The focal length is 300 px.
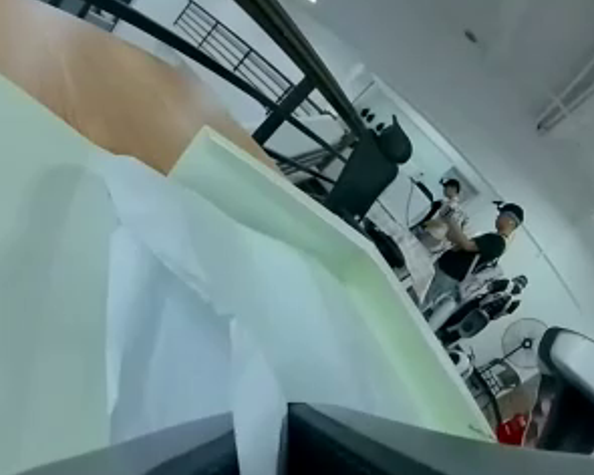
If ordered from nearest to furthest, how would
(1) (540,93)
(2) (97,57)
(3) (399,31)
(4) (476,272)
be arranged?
1. (2) (97,57)
2. (4) (476,272)
3. (1) (540,93)
4. (3) (399,31)

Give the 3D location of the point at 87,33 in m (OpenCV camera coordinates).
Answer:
(-0.282, -0.290, 0.326)

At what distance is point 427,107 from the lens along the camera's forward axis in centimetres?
484.4

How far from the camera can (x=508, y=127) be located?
170.83 inches

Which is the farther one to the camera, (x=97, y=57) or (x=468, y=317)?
(x=468, y=317)

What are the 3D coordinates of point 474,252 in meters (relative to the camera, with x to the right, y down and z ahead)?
(1.344, 0.100, 2.145)

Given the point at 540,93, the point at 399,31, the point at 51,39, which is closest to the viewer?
the point at 51,39

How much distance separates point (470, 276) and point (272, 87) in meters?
5.624

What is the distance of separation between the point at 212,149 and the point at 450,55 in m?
5.756

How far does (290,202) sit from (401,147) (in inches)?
61.91

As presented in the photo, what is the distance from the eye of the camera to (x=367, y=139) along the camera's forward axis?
4.800 feet

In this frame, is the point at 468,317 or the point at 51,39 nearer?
the point at 51,39

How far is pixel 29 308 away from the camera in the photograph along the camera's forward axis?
89 mm

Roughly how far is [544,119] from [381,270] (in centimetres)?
539.1

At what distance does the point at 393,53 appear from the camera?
4782mm

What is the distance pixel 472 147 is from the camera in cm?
468.1

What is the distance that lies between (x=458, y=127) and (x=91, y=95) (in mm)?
5602

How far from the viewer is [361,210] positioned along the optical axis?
1745 millimetres

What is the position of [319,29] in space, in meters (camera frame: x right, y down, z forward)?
(0.461, -4.001, 5.271)

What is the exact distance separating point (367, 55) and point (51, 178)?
6004mm

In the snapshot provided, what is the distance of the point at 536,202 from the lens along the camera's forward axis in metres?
4.351

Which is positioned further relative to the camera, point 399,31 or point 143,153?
point 399,31

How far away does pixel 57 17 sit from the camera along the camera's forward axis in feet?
0.960
